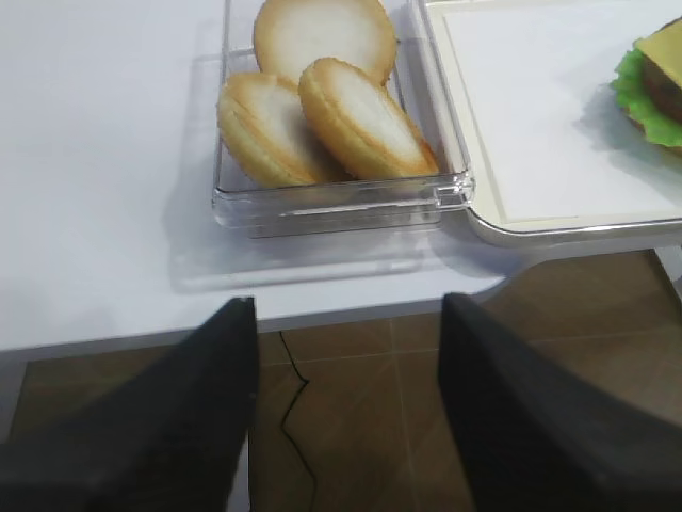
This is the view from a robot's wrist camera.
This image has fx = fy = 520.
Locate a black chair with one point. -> can't see any black chair
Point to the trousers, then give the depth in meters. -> not in view
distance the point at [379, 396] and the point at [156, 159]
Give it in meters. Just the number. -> 0.865
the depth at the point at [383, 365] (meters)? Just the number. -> 1.123
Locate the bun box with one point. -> [330, 198]
